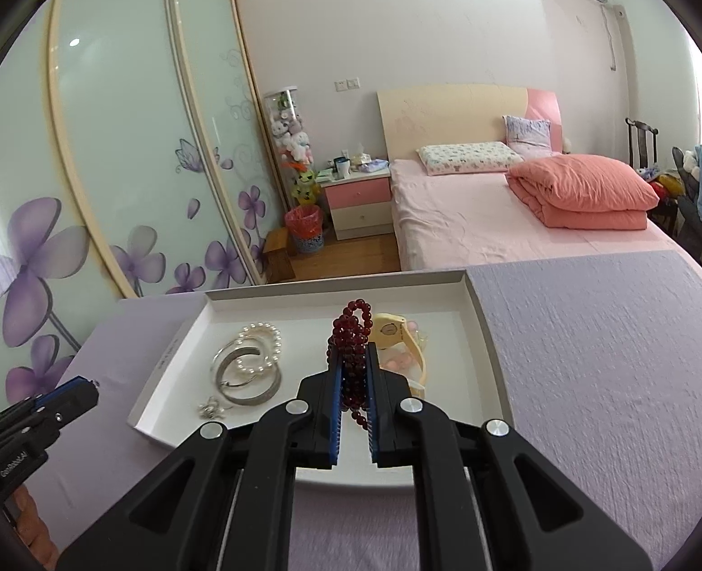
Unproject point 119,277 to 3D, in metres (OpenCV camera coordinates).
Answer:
(-0.737, -0.021, 0.662)

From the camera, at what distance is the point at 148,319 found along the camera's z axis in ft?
1.232

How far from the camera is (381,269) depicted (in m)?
1.646

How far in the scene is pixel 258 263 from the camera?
1688 mm

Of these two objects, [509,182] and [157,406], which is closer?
[157,406]

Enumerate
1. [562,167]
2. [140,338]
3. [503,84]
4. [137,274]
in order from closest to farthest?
[140,338] < [137,274] < [562,167] < [503,84]

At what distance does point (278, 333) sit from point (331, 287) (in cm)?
7.7

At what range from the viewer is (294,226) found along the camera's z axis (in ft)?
6.037

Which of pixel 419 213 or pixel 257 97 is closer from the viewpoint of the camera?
pixel 419 213

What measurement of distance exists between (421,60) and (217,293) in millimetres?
2087

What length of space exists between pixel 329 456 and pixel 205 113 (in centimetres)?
163.6

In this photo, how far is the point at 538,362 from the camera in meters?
0.202

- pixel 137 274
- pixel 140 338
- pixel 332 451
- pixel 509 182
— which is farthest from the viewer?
pixel 509 182

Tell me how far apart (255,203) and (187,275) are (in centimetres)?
80.7

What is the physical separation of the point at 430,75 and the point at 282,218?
1603mm

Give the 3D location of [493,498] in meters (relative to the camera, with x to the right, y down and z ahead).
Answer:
(0.033, 0.049, 0.044)

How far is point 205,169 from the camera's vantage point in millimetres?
1205

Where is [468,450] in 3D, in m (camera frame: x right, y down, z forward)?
(0.031, 0.045, 0.061)

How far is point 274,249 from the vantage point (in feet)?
5.501

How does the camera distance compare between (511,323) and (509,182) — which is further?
(509,182)

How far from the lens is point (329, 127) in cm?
184.0

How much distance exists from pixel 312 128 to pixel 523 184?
1520 mm

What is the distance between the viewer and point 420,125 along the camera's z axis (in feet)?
5.627
